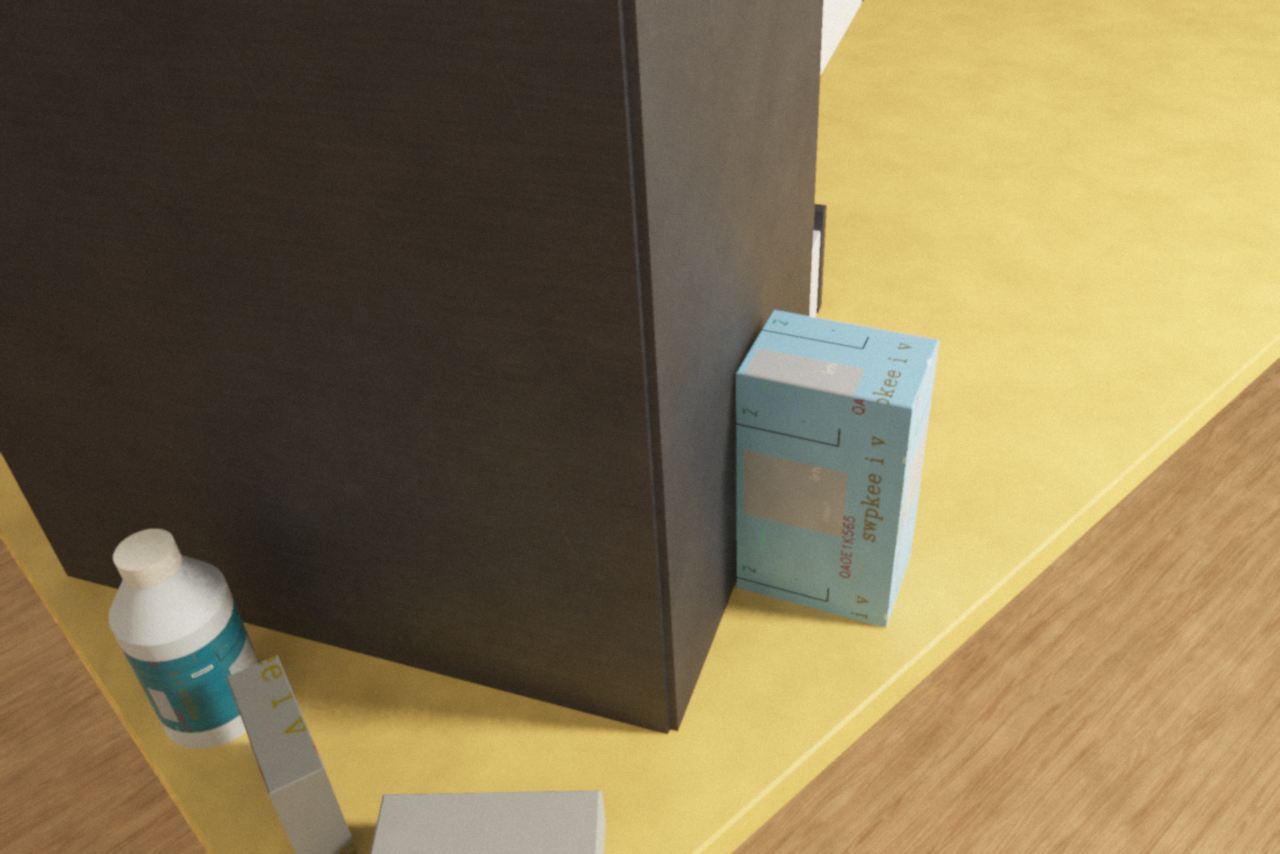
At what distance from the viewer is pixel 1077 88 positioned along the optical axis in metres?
1.26

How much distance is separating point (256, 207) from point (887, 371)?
1.058 feet

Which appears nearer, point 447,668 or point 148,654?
point 148,654

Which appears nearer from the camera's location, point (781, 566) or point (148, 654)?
point (148, 654)

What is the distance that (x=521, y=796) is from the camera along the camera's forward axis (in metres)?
0.57

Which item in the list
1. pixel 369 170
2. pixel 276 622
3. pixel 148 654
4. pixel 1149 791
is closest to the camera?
pixel 369 170

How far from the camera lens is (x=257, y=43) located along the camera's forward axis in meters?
0.44

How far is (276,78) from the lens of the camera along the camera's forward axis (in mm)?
445

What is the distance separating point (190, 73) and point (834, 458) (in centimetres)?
36.4

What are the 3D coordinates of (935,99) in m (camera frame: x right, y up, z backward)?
(0.327, 0.363, -1.260)

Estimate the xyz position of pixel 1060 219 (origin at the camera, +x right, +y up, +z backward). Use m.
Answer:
(0.386, 0.190, -1.043)

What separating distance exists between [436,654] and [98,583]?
0.835ft

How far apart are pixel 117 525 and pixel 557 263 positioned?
39.4cm

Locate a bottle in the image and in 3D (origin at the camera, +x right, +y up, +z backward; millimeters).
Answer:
(180, 638), at (-238, -110, -589)

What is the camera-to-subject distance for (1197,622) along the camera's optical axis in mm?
1671

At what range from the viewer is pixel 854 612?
68.5cm

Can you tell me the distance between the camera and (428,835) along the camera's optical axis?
55.9 cm

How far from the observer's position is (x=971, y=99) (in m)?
1.25
